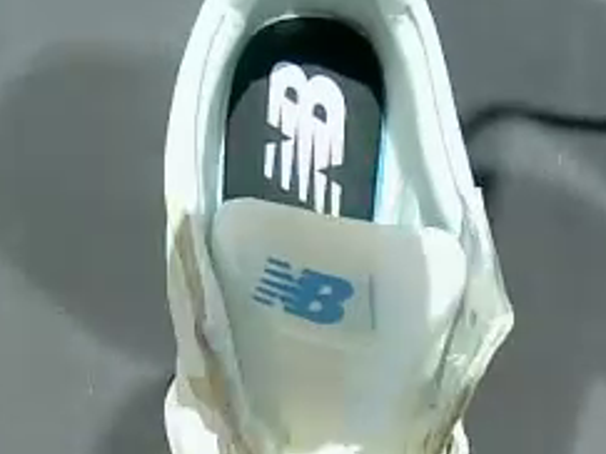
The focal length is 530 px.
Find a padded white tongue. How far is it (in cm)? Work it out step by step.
Pixel: (380, 313)
Edges: (306, 450), (344, 221)
Span in pixels = sqrt((344 - 306)^2 + (450 - 221)^2) = 232 px
Physical span ≈ 5.9 cm
Depth = focal length * physical span / span in pixels = 530 * 5.9 / 232 = 13.5 cm
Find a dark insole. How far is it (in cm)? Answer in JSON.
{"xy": [303, 140], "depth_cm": 18.5}
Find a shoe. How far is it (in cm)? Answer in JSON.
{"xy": [335, 290], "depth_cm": 13.0}
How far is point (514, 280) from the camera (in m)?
0.243
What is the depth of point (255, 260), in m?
0.129
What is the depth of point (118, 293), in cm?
21.4
